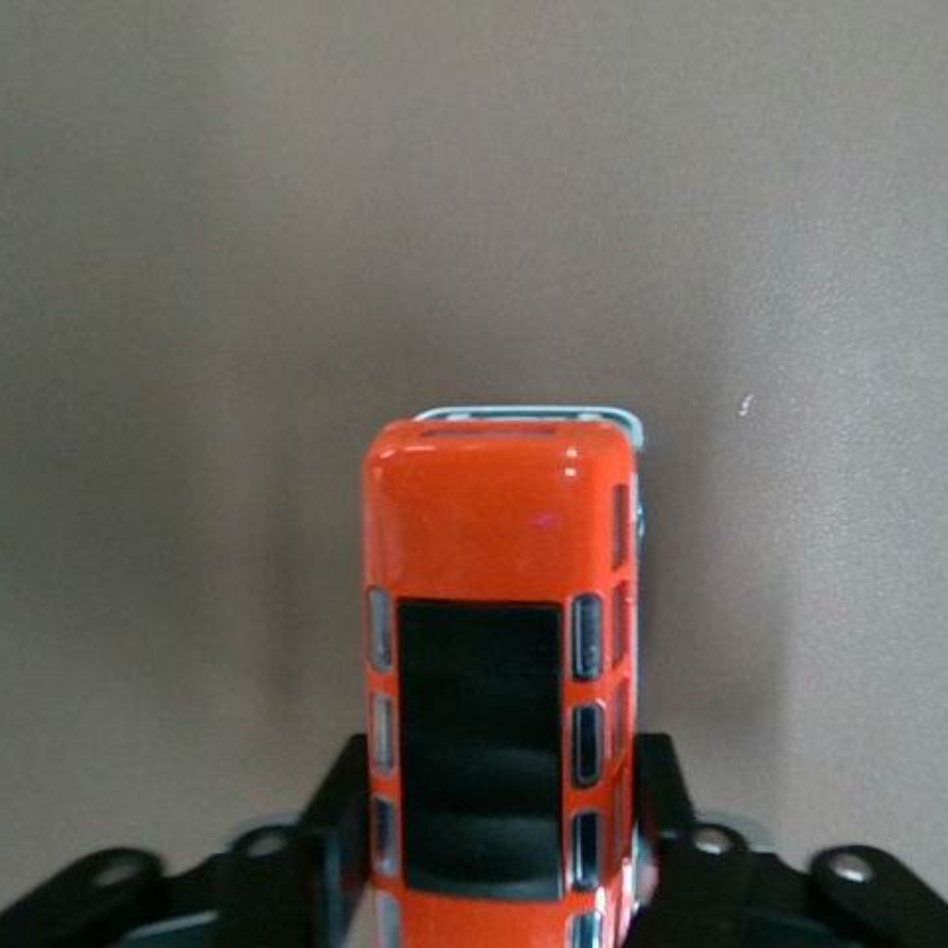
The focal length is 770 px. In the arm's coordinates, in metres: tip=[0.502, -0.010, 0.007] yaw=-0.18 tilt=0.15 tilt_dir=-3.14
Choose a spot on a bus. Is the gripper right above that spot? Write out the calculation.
Bus: pixel (500, 512)
Going straight down, the gripper lands at: (509, 771)
Error right in the picture ≈ 0.007 m
Error up in the picture ≈ 0.061 m
Picture right, in the arm's axes = (cos(yaw), sin(yaw)) = (cos(-0.18), sin(-0.18)) = (0.984, -0.179)
Picture up, in the arm's axes = (-sin(yaw), cos(yaw)) = (0.179, 0.984)
Move = error right · picture right + error up · picture up = 0.007 · (0.984, -0.179) + 0.061 · (0.179, 0.984) = (0.018, 0.059) m
Target = tip + move = (0.502, -0.010) + (0.018, 0.059) = (0.520, 0.049) m
Length of the move = √(0.018² + 0.059²) = 0.062 m
Lined up (within 0.02 m)? 0.062 ≥ 0.02, so no
